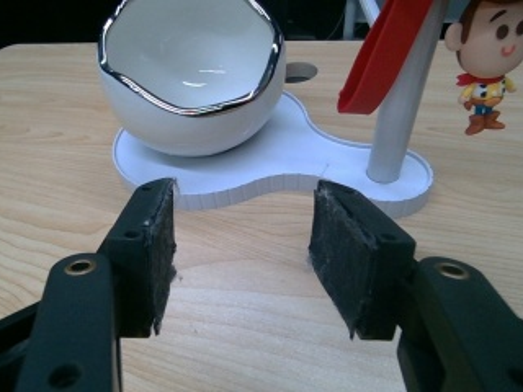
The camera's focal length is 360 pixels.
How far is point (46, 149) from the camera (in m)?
0.354
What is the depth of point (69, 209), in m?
0.280
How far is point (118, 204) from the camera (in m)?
0.274
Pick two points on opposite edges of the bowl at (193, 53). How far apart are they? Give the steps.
True size ≈ 12.0 cm
Opposite edges: (102, 78), (283, 78)
Size in the image = 283 - 102 = 181 px
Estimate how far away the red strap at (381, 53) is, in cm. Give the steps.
True size ≈ 2.0 cm
Opposite edges: (362, 44), (402, 64)
Size in the image = √((402 - 362)² + (64 - 44)²) = 45 px
Depth = focal length × true size / size in the image = 360 × 2.0 / 45 = 16.0 cm
